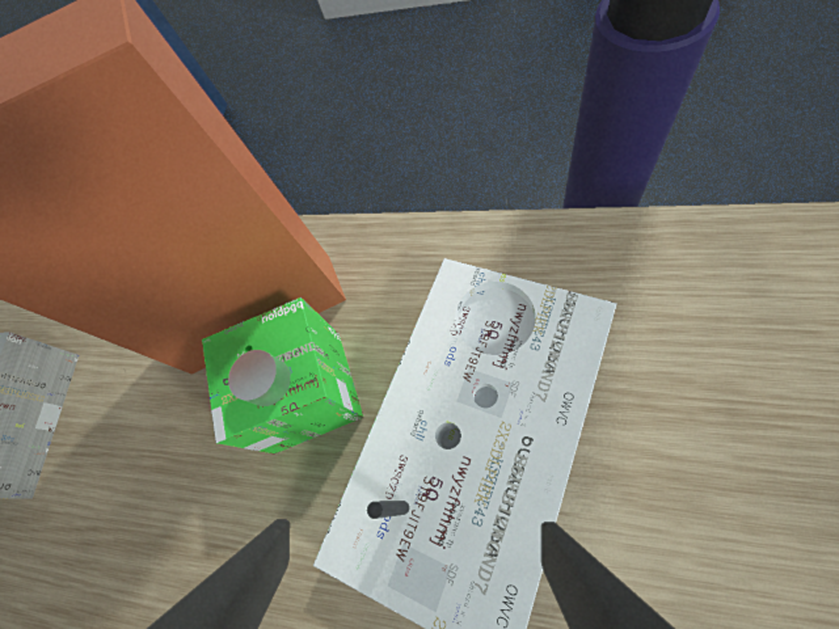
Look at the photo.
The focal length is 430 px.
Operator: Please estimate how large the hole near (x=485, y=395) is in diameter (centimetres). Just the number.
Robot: 1.4
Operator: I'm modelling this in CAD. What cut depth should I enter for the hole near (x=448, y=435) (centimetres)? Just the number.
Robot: 2.3
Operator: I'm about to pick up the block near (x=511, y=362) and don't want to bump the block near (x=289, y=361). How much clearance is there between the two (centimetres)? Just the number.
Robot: 1.7
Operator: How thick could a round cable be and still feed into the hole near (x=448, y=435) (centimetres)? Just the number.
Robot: 1.5
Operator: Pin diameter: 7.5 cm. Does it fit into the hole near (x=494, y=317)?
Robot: no
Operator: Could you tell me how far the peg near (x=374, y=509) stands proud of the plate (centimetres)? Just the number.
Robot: 5.3
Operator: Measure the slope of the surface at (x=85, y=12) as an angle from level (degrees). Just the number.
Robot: 0
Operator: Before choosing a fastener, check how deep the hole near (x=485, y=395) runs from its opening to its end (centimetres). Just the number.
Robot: 0.8
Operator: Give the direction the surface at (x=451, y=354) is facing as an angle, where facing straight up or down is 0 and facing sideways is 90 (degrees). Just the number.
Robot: 0
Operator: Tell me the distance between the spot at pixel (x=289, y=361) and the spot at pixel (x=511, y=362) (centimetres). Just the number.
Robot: 12.5
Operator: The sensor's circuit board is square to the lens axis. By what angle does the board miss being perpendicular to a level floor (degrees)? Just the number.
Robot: 64
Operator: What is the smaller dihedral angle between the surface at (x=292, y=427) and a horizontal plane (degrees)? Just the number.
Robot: 90
